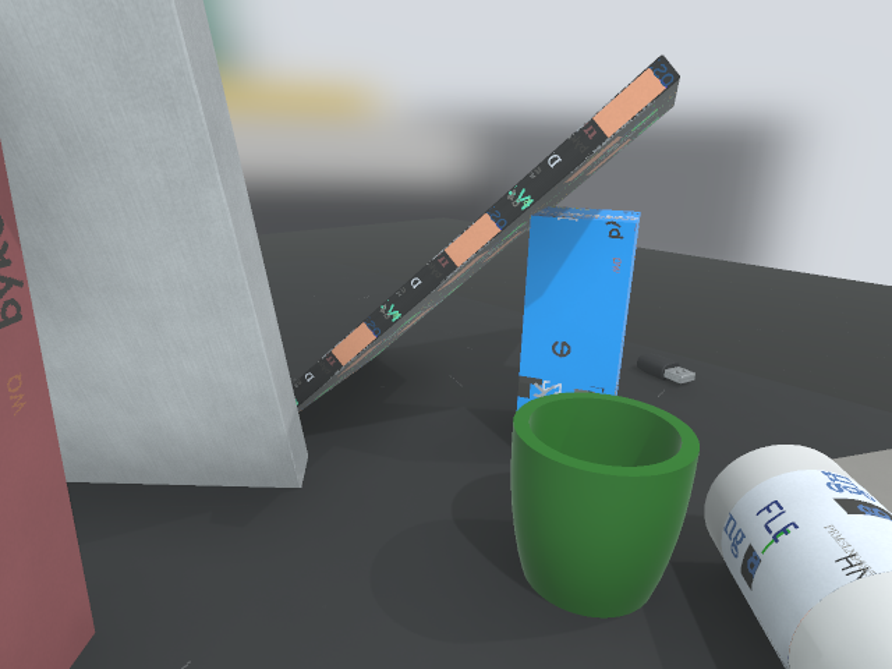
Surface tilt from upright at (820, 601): 33°
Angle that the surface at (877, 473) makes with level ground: 0°
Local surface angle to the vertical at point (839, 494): 90°
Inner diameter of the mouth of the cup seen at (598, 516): 0.044m
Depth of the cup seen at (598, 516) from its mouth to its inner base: 0.048m
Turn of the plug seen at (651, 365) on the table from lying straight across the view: 59°
